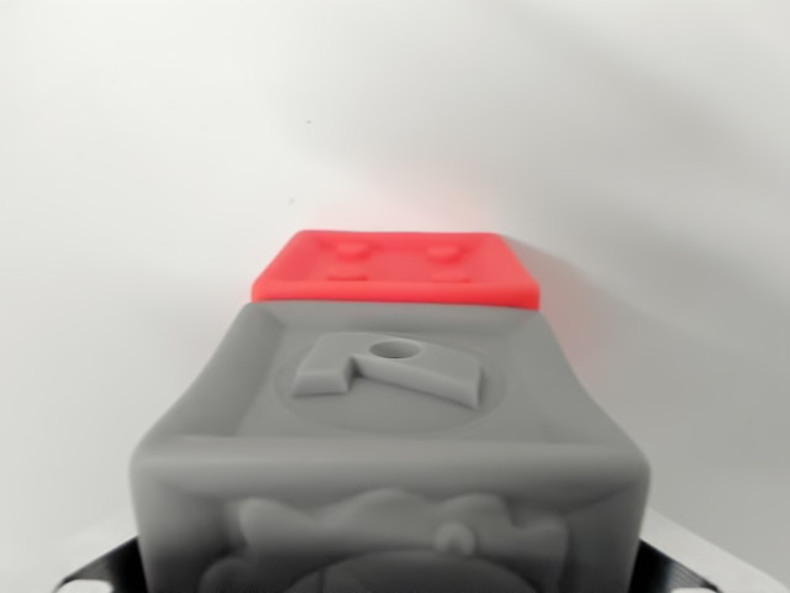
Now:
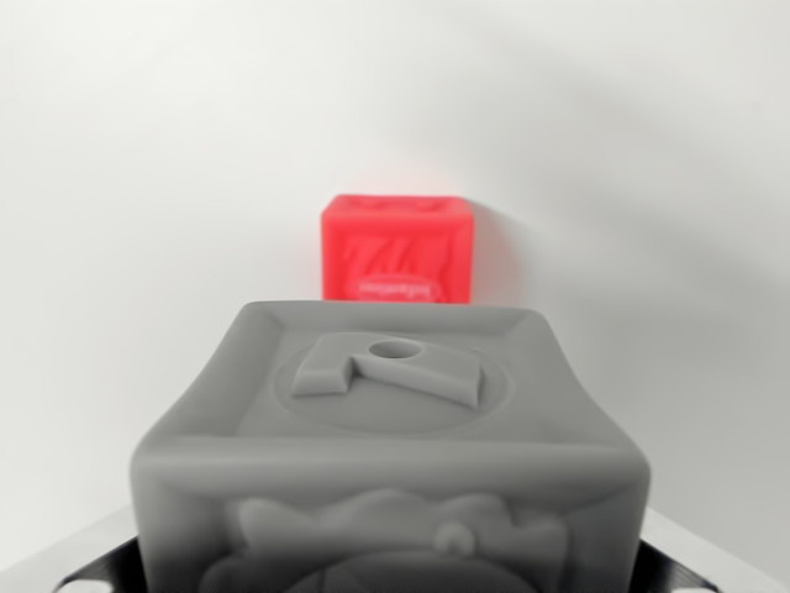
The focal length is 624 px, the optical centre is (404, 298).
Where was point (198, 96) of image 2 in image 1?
[59, 71]
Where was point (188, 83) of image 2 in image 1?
[41, 48]
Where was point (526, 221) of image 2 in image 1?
[607, 274]
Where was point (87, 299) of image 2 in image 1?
out of view
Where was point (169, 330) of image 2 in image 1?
[37, 444]
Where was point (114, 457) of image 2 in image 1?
out of view
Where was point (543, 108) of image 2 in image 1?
[644, 88]
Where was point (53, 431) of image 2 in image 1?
out of view
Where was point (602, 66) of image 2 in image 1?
[747, 16]
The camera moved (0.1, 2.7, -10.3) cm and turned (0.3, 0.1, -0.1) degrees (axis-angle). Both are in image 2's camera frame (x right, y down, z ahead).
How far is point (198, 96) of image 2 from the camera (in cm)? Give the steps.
Same point in image 1: (59, 71)
Lens distortion: small
Corrected for the turn = (59, 71) rotated by (-0.3, -0.1, 0.1) degrees = (59, 74)
Parallax in x = 59 - 198 = -139 px
Pixels from centre = 59 - 404 = -345 px
Depth = (focal length * move right - pixels from centre * move ahead) / parallax = (624 * 0.1 - (-345) * (-10.3)) / (-139) = (62.4 - 3553.5) / (-139) = -3491.1 / (-139) = 25.1 cm
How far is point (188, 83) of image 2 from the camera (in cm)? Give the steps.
Same point in image 1: (41, 48)
Lens distortion: small
Corrected for the turn = (41, 48) rotated by (-0.3, -0.1, 0.1) degrees = (41, 51)
Parallax in x = 41 - 188 = -147 px
Pixels from centre = 41 - 404 = -363 px
Depth = (focal length * move right - pixels from centre * move ahead) / parallax = (624 * 0.1 - (-363) * (-10.3)) / (-147) = (62.4 - 3738.9) / (-147) = -3676.5 / (-147) = 25.0 cm
